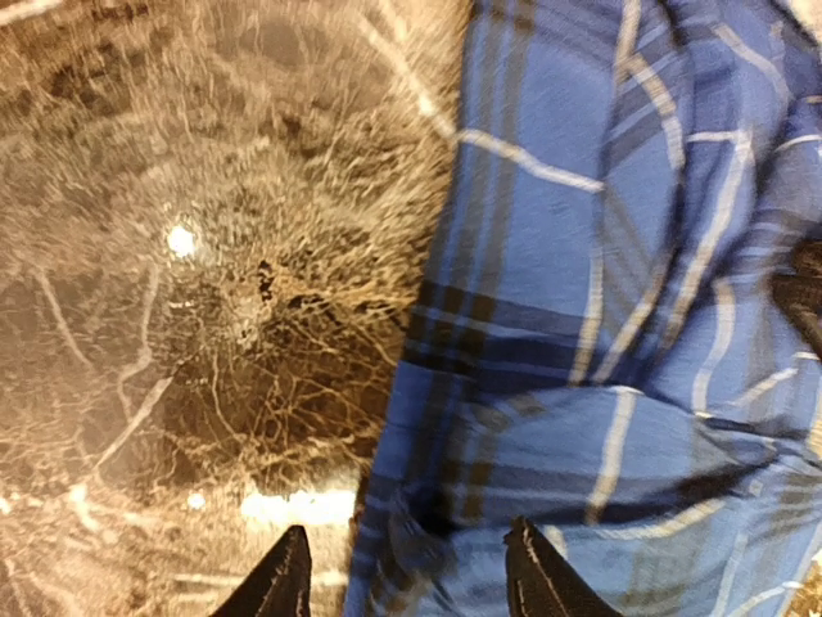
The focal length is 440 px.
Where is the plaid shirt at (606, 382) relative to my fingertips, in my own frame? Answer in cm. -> right 6.6 / up 1.0 / forward 5.1
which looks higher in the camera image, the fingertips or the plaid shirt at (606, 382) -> the plaid shirt at (606, 382)
